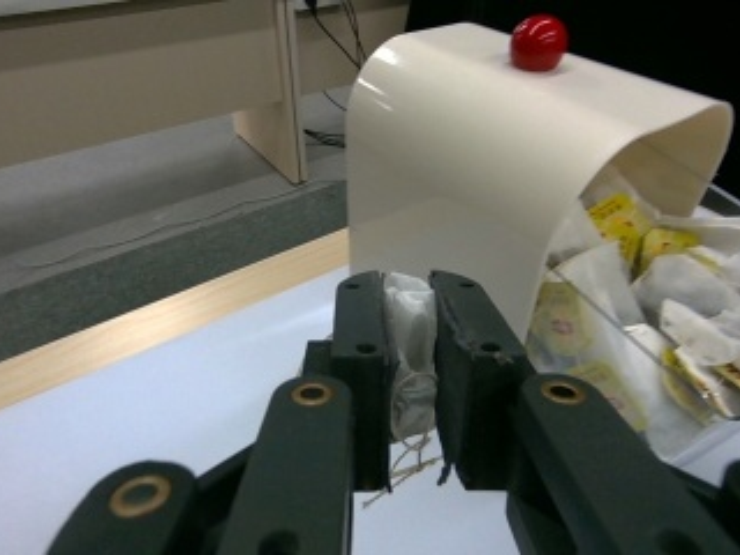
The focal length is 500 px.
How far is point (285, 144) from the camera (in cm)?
181.1
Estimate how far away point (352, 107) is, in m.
0.289
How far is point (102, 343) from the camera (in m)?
0.411
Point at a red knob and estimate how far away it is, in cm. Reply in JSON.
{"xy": [539, 40], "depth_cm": 22.9}
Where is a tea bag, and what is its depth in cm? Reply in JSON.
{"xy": [408, 348], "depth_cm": 10.1}
